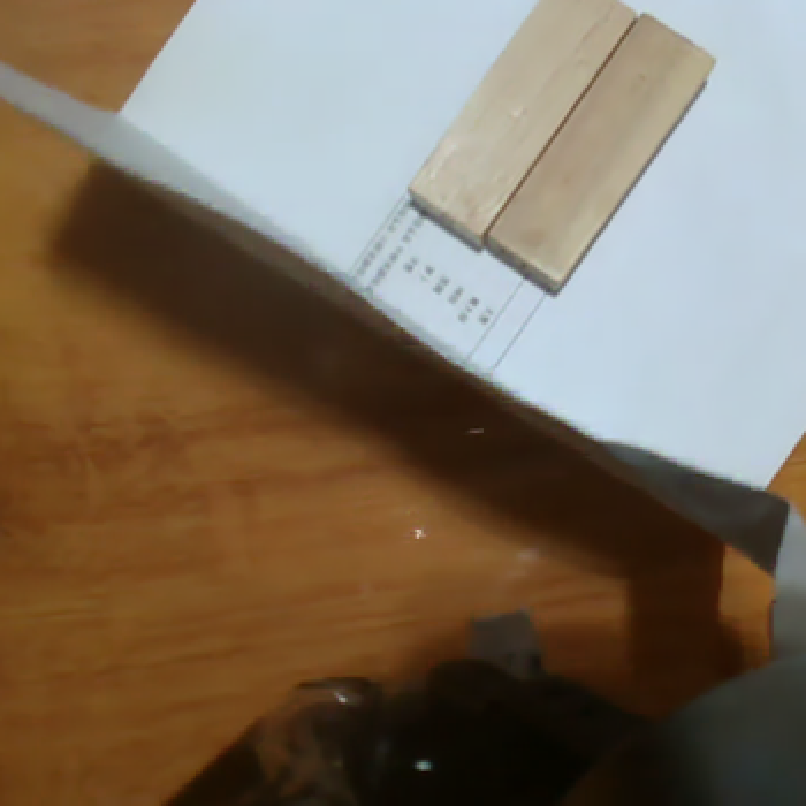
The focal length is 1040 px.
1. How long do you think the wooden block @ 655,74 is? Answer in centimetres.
I make the wooden block @ 655,74 about 7.6 cm.
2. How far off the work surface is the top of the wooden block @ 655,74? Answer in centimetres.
It reaches 1.5 cm.
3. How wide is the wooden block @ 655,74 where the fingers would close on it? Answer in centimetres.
I'd put it at 2.4 cm.
